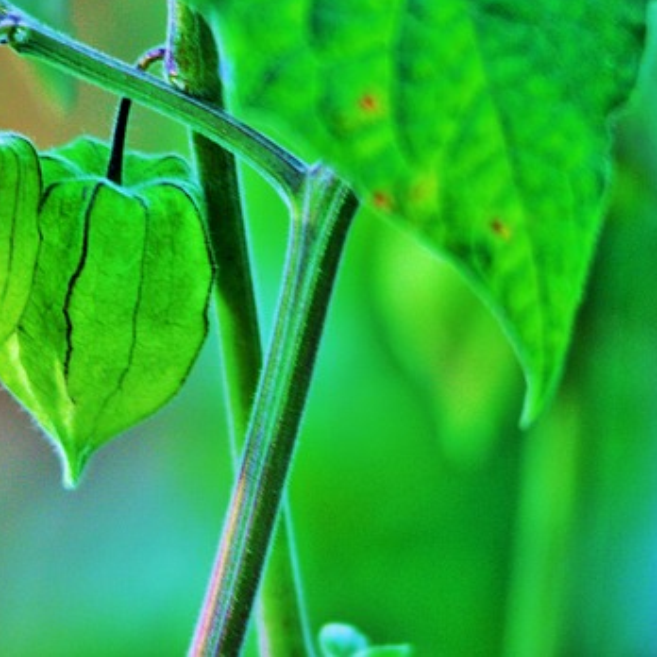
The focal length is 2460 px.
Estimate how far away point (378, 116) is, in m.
0.22
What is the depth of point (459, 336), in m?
0.45
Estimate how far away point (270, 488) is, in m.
0.26
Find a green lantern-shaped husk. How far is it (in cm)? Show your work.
Position in the image: (108, 301)
Edge pixels: (70, 486), (138, 157)
Apparent size = √((138 − 70)² + (486 − 157)²) = 336 px
True size ≈ 3.7 cm
Distance = focal length × true size ÷ apparent size = 2460 × 3.7 ÷ 336 = 27.1 cm
